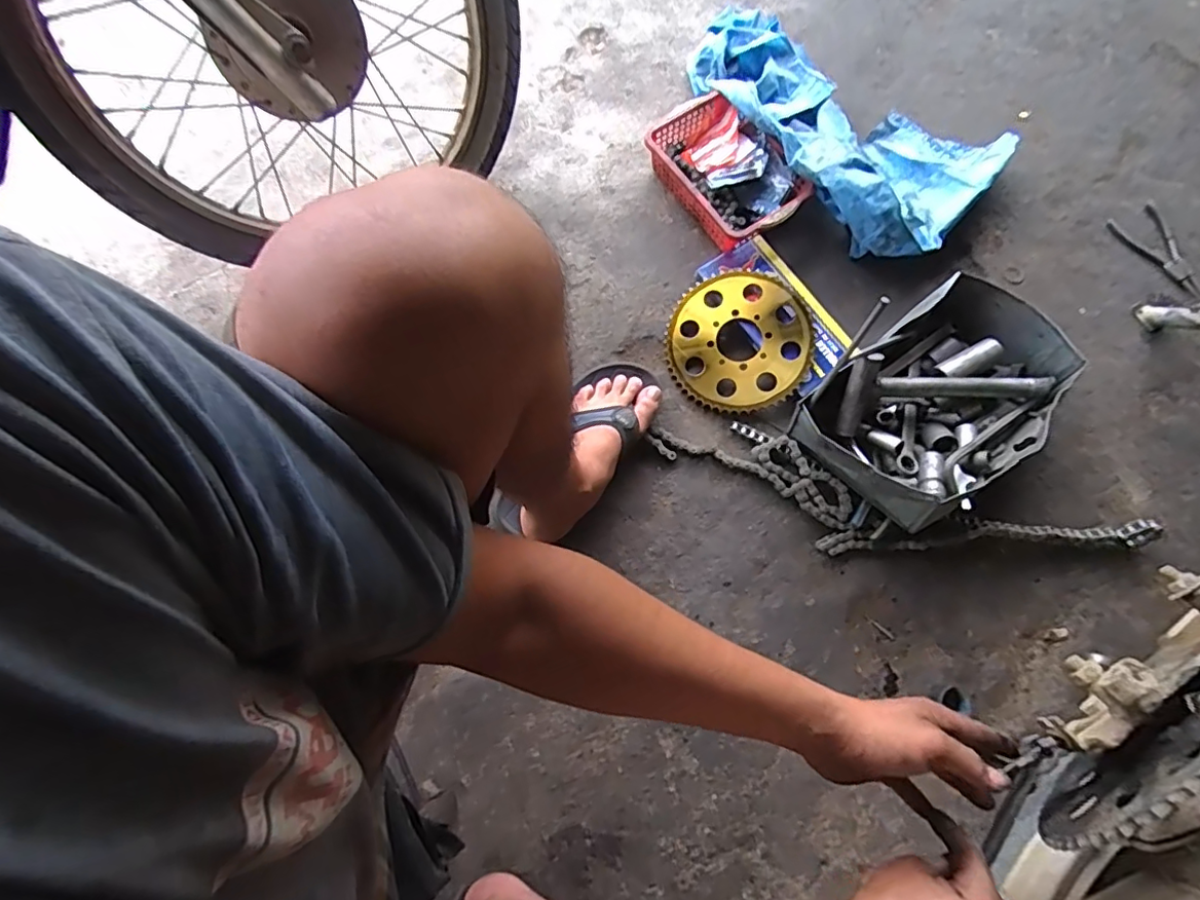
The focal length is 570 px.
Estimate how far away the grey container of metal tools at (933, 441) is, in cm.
74.9
